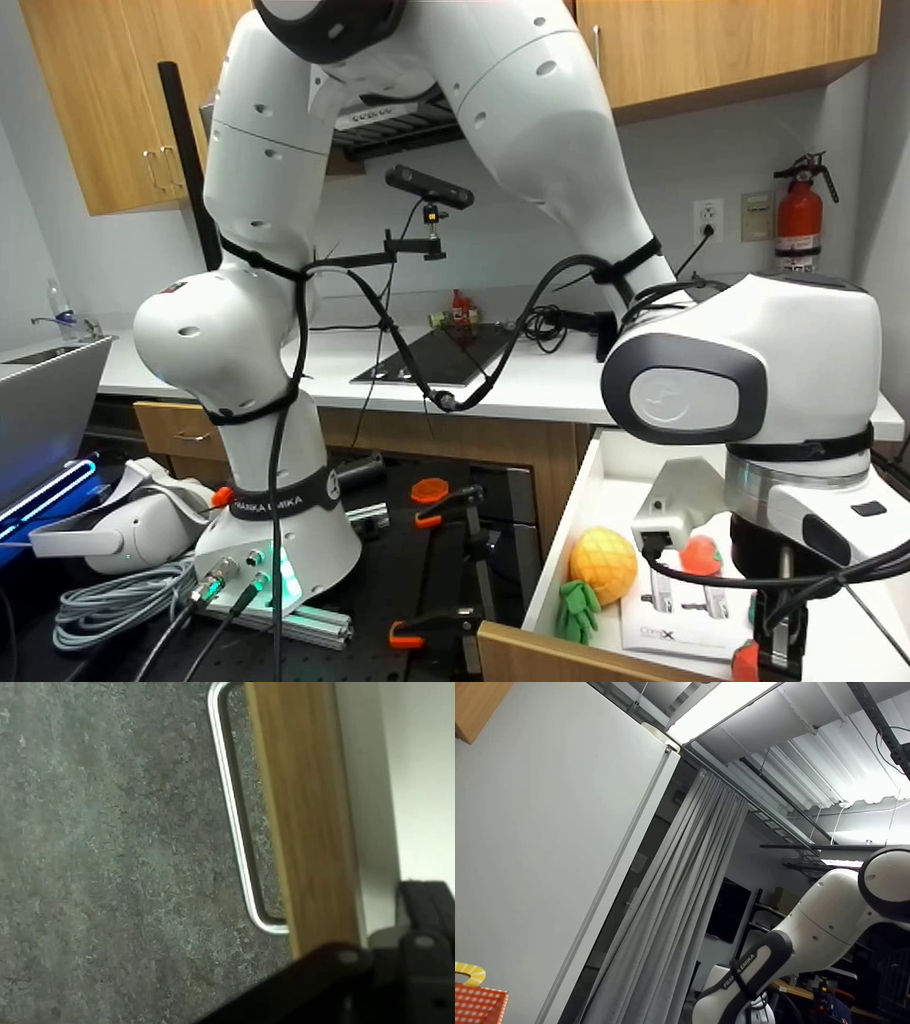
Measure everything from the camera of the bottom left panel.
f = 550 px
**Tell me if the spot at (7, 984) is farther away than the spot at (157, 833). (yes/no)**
Yes.

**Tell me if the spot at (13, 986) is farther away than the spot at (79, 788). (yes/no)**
Yes.

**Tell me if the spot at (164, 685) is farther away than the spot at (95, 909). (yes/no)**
No.

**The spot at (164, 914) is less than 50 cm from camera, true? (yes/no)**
No.

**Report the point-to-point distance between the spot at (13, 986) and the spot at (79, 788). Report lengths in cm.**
About 48.7 cm.

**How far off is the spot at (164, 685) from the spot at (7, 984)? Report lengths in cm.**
About 74.0 cm.

